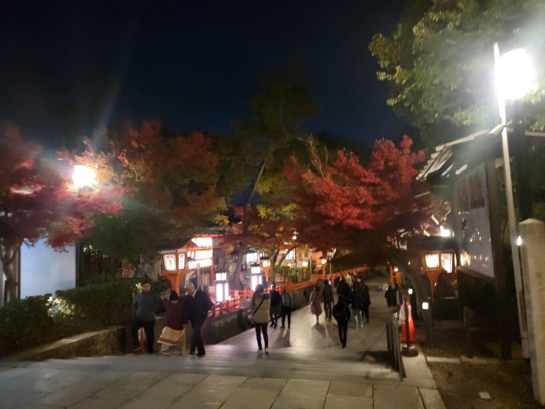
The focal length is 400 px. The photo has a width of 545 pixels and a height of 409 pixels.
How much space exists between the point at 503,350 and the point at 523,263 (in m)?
3.13

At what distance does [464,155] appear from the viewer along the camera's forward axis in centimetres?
893

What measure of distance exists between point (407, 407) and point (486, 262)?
4.98 m

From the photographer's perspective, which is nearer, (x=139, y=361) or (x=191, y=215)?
(x=139, y=361)

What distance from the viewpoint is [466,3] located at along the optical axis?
291 inches

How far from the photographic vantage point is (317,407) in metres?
4.61

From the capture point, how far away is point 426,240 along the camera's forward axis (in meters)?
12.9

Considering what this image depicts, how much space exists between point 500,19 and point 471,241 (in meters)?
5.30

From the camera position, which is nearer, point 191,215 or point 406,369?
point 406,369

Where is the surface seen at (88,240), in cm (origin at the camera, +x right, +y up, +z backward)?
(-645, -127, -1416)

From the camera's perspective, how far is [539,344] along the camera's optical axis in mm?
4945

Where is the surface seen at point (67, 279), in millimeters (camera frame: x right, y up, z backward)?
(-7746, -2819, -15250)

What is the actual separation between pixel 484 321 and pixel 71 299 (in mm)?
10072

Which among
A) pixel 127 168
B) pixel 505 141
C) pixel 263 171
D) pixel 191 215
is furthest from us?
pixel 263 171

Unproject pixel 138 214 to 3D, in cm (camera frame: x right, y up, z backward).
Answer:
(-480, -37, -1448)

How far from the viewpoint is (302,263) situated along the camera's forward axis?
112ft

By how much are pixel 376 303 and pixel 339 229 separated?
11.6m

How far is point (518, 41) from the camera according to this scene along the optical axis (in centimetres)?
701

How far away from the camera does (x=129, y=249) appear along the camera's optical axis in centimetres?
1446

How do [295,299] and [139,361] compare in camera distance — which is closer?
[139,361]

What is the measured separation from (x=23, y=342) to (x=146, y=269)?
28.7 ft

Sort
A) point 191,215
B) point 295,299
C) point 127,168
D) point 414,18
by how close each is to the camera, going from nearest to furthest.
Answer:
1. point 414,18
2. point 127,168
3. point 191,215
4. point 295,299

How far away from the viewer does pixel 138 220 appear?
1459 centimetres
